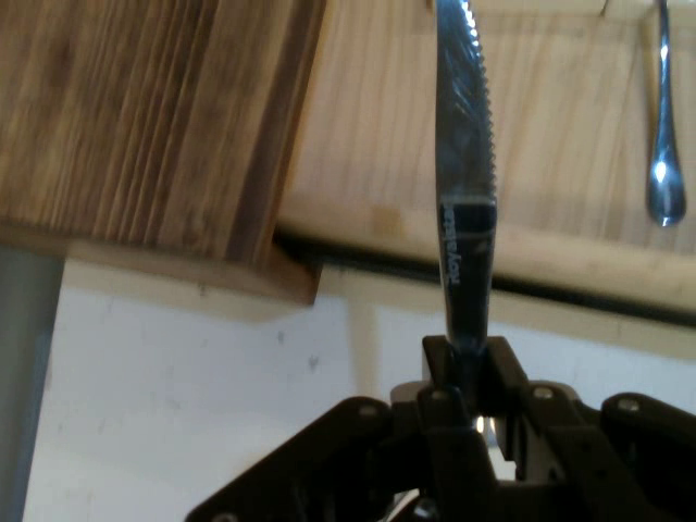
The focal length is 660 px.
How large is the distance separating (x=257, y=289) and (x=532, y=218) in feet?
0.57

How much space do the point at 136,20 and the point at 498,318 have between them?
0.27m

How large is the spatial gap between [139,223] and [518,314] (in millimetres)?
232

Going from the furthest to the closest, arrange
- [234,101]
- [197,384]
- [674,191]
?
[197,384] > [674,191] > [234,101]

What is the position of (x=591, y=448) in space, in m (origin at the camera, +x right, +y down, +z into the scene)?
(0.040, 0.031, 0.108)

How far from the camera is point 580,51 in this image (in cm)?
41.3

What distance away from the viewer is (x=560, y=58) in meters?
0.41

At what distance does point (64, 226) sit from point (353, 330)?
0.19 metres

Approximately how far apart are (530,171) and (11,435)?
0.39 metres

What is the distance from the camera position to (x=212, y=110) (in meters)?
0.31

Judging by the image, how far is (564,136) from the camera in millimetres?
406

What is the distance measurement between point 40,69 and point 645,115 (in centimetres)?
34.0

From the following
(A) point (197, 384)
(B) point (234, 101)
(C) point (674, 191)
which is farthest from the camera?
(A) point (197, 384)

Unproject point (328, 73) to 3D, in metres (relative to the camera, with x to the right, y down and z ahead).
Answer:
(-0.013, -0.122, 0.430)

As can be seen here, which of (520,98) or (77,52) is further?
(520,98)

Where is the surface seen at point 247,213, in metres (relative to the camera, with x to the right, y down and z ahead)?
(-0.047, -0.021, 0.303)

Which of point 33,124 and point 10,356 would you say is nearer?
point 33,124

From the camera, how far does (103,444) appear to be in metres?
0.43

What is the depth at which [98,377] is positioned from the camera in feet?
1.46

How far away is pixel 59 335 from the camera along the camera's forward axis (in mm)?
455

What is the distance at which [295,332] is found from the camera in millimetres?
429

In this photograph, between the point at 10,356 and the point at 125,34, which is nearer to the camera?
the point at 125,34

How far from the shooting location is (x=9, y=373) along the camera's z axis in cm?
46.4
